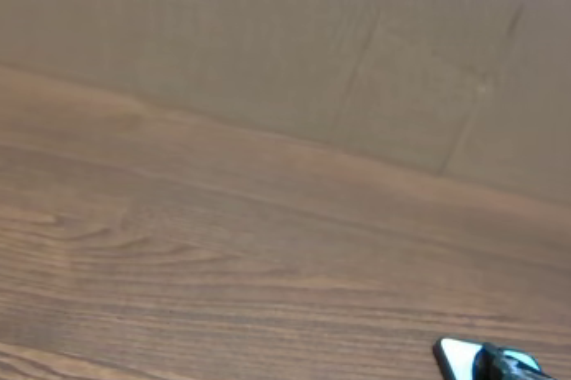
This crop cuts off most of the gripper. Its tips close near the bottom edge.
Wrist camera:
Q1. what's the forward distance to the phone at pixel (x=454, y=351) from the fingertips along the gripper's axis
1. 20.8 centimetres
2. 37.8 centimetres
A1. 1

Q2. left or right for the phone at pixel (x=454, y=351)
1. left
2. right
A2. 2

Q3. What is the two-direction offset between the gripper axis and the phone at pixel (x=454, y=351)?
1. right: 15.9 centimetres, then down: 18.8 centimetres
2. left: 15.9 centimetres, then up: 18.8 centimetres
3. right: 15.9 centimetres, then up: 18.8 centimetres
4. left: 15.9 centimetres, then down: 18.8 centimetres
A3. 1

